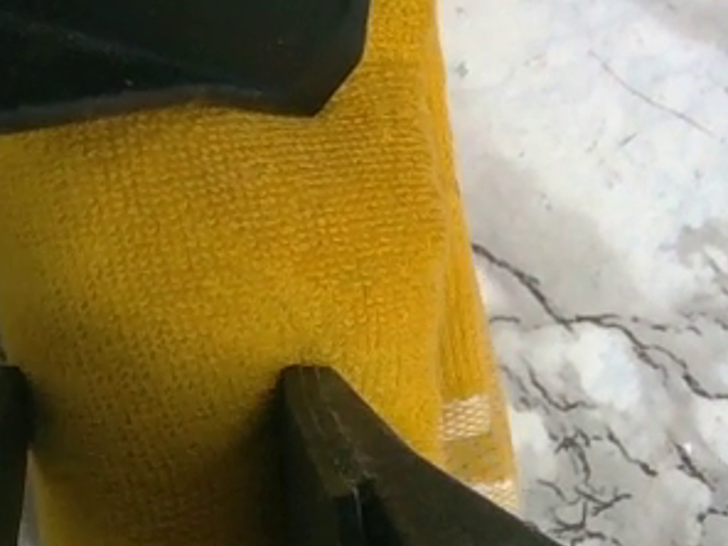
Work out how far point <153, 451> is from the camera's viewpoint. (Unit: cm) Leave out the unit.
13.6
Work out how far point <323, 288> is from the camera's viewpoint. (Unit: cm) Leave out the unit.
14.5
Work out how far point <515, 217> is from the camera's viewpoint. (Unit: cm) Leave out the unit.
20.5
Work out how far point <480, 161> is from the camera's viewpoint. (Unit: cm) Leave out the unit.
20.0
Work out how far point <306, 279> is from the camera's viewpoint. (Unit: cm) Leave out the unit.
14.3
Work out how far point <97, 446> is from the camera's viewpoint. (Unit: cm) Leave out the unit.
13.6
